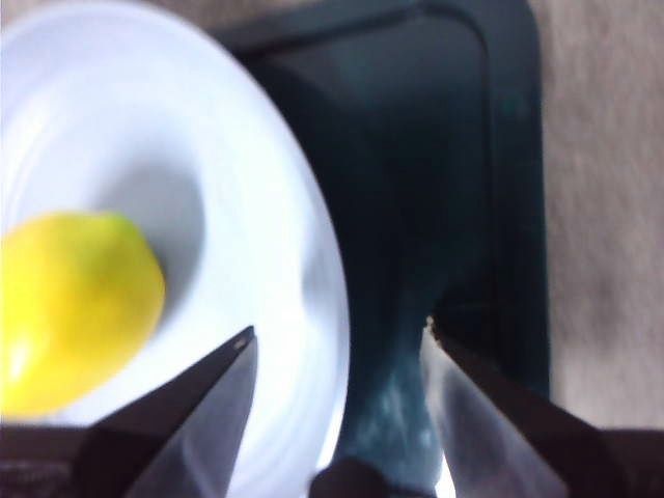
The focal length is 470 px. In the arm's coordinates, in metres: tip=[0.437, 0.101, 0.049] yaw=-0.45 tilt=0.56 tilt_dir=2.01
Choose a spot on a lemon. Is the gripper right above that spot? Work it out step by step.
Lemon: at (84, 291)
Going straight down, the gripper lands at: (344, 359)
Offset right in the picture ≈ -0.068 m
Offset up in the picture ≈ 0.016 m
Picture right, in the arm's axes = (cos(yaw), sin(yaw)) = (cos(-0.45), sin(-0.45)) = (0.900, -0.435)
Picture up, in the arm's axes = (-sin(yaw), cos(yaw)) = (0.435, 0.900)
Move = offset right × picture right + offset up × picture up = -0.068 × (0.900, -0.435) + 0.016 × (0.435, 0.900) = (-0.054, 0.044) m
New position = tip + move = (0.437, 0.101) + (-0.054, 0.044) = (0.383, 0.145) m
Length of the move = √((-0.054)² + 0.044²) = 0.070 m
Lined up (within 0.02 m)? 0.070 ≥ 0.02, so no
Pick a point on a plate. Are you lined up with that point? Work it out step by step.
Plate: at (132, 116)
Going straight down, the gripper lands at: (344, 359)
Offset right in the picture ≈ -0.085 m
Offset up in the picture ≈ 0.072 m
Picture right, in the arm's axes = (cos(yaw), sin(yaw)) = (cos(-0.45), sin(-0.45)) = (0.900, -0.435)
Picture up, in the arm's axes = (-sin(yaw), cos(yaw)) = (0.435, 0.900)
Move = offset right × picture right + offset up × picture up = -0.085 × (0.900, -0.435) + 0.072 × (0.435, 0.900) = (-0.045, 0.102) m
New position = tip + move = (0.437, 0.101) + (-0.045, 0.102) = (0.392, 0.203) m
Length of the move = √((-0.045)² + 0.102²) = 0.111 m
Lined up (within 0.02 m)? 0.111 ≥ 0.02, so no
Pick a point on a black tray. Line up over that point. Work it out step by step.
Black tray: at (409, 99)
Going straight down, the gripper lands at: (344, 359)
Offset right in the picture ≈ 0.012 m
Offset up in the picture ≈ 0.070 m
Picture right, in the arm's axes = (cos(yaw), sin(yaw)) = (cos(-0.45), sin(-0.45)) = (0.900, -0.435)
Picture up, in the arm's axes = (-sin(yaw), cos(yaw)) = (0.435, 0.900)
Move = offset right × picture right + offset up × picture up = 0.012 × (0.900, -0.435) + 0.070 × (0.435, 0.900) = (0.041, 0.058) m
New position = tip + move = (0.437, 0.101) + (0.041, 0.058) = (0.478, 0.159) m
Length of the move = √(0.041² + 0.058²) = 0.071 m
Lined up to begin with (within 0.02 m)? 0.071 ≥ 0.02, so no
